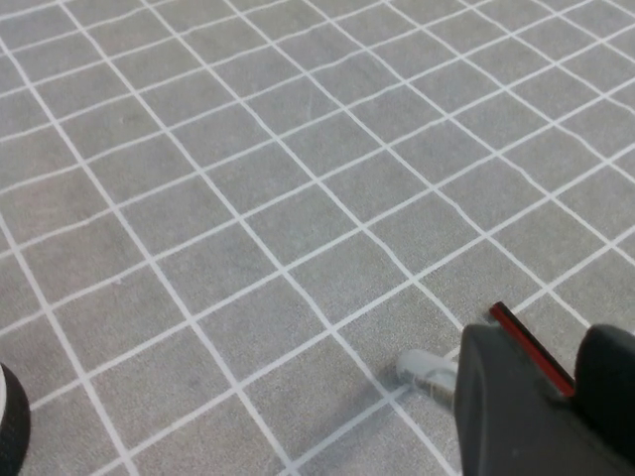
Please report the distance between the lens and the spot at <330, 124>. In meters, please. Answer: The depth is 0.35m.
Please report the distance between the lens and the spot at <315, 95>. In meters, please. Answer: The depth is 0.37m.
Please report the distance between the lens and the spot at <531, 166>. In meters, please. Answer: The depth is 0.34m.
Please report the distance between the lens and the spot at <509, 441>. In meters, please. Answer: The depth is 0.07m.
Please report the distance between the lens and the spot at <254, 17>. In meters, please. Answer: The depth is 0.42m.
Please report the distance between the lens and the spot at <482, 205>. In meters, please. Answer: The depth is 0.32m.
